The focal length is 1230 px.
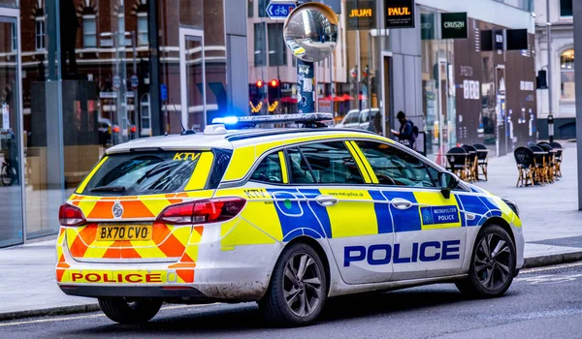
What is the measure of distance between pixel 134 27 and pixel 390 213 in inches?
452

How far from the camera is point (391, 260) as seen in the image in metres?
9.95

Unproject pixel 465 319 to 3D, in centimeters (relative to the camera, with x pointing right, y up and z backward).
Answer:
(136, -117, -962)

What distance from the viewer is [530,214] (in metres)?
20.9

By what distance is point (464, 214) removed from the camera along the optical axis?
35.0ft

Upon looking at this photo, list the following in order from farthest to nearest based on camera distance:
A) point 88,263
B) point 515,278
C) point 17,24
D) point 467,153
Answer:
point 467,153 → point 17,24 → point 515,278 → point 88,263

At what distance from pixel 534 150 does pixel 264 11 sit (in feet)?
32.6

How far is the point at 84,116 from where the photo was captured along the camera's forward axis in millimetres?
19234

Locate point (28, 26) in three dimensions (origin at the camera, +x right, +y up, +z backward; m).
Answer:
(-3.83, 2.09, -18.00)

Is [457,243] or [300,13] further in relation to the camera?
[300,13]

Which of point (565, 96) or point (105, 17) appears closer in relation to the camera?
point (105, 17)

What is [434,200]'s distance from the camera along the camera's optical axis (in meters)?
10.4

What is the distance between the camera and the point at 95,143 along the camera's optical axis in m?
19.4

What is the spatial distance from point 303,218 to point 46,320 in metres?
2.81

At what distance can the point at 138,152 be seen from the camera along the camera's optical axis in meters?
9.41

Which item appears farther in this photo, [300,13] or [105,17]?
[105,17]

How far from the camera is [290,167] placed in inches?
372

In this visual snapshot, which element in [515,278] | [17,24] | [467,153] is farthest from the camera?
[467,153]

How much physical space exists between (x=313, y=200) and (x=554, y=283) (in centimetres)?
371

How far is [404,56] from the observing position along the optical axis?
109ft

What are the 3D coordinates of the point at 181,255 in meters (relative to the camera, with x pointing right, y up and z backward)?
(-0.77, -0.61, -8.70)

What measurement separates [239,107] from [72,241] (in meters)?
14.3

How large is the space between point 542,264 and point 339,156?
492 centimetres
